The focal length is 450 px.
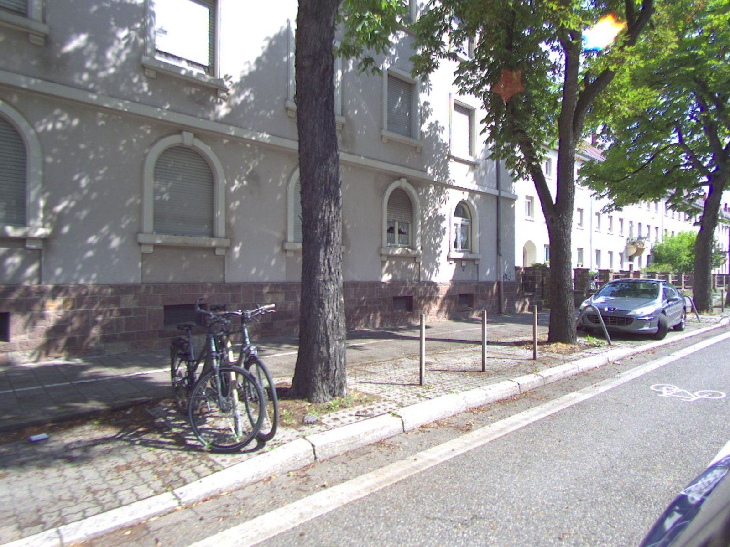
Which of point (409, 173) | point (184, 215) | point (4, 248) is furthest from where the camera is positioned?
point (409, 173)

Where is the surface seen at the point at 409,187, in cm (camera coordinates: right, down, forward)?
(121, -229, 1255)

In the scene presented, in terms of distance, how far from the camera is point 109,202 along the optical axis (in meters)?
7.22

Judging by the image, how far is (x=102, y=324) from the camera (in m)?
7.09

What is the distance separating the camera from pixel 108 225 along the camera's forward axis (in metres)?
7.23

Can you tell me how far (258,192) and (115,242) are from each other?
117 inches

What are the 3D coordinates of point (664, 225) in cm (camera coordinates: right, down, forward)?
(3189, -491, 5096)

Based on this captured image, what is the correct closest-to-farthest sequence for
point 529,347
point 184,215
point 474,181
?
point 184,215, point 529,347, point 474,181

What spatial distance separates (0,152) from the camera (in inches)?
247

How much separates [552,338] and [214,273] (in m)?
6.92

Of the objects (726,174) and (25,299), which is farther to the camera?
(726,174)

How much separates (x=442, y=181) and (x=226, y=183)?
7.06 metres

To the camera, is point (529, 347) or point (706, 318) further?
point (706, 318)

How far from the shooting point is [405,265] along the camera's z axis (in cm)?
1253

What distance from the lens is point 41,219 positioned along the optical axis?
6.54 m

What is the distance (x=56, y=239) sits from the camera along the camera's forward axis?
6.70 metres

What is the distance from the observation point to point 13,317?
6262 millimetres

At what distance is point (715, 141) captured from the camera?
58.5 ft

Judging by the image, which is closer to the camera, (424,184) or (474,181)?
(424,184)

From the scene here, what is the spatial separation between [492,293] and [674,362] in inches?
284

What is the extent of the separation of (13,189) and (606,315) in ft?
41.5

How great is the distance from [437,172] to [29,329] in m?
10.6

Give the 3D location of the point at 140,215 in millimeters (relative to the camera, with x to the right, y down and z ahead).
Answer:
(-3901, -969, 7592)
